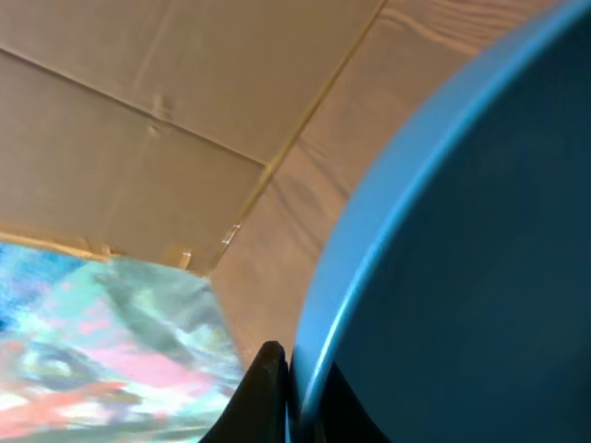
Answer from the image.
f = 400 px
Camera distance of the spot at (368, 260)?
About 6.6 centimetres from the camera.
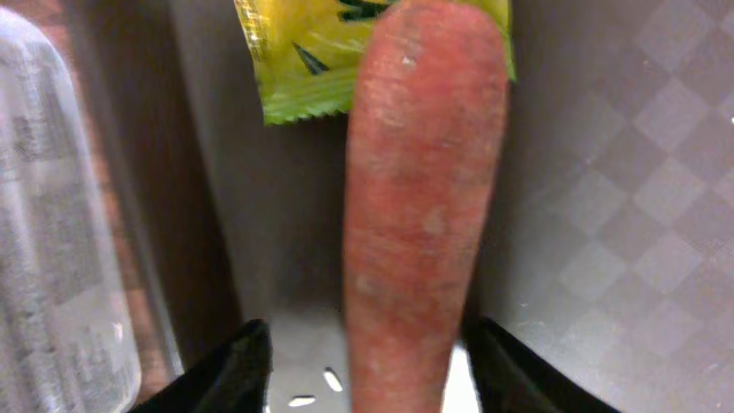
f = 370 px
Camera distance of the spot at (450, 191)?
About 6.2 centimetres from the camera.
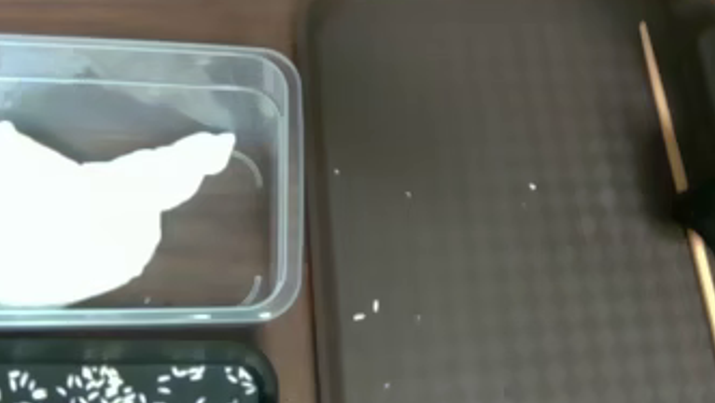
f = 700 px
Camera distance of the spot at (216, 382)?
About 38.4 centimetres from the camera.
